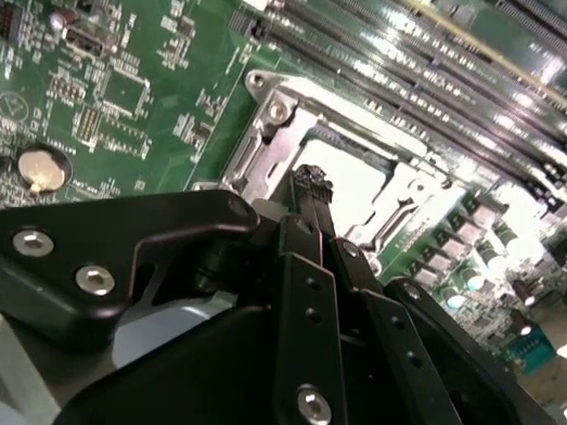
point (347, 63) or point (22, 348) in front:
Point (22, 348)
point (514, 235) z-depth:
20.1 cm
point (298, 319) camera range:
8.0 cm
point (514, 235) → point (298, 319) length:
16.0 cm
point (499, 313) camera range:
23.5 cm
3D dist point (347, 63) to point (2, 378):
14.4 cm
